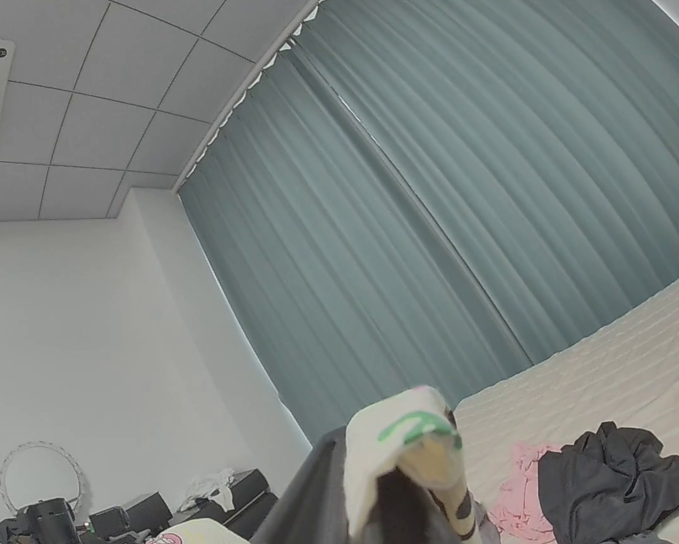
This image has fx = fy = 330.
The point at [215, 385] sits 82.9 in from the camera.
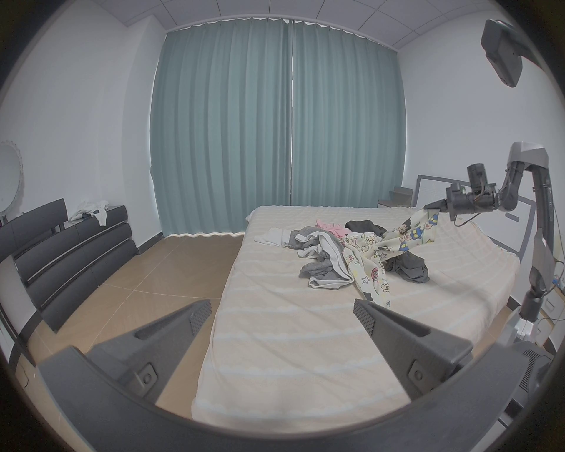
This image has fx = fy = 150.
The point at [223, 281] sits 41.3 in from the camera.
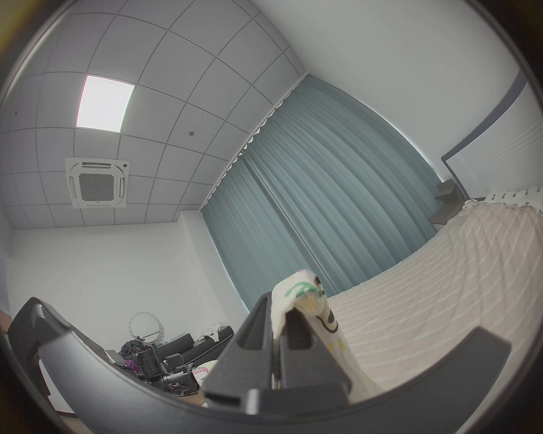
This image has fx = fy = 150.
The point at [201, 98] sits 52.1 in from the camera.
